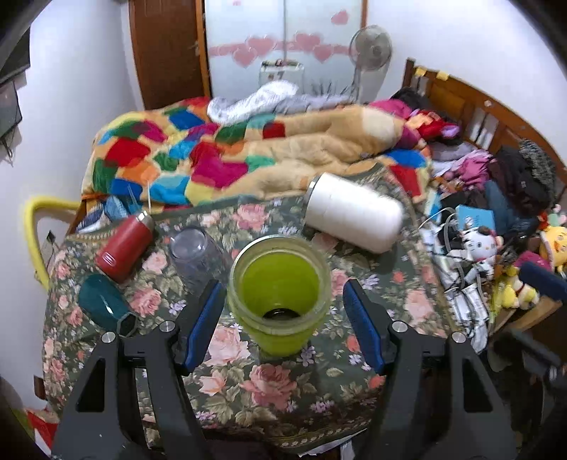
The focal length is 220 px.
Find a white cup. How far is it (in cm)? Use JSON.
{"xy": [351, 216], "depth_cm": 27.9}
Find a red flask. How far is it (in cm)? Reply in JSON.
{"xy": [122, 244], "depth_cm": 27.0}
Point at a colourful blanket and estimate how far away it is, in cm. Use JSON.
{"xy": [248, 156], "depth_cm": 63.6}
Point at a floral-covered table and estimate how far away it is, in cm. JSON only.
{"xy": [284, 382], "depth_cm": 20.8}
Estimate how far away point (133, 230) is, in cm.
28.7
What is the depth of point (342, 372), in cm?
21.3
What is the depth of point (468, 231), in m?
0.52
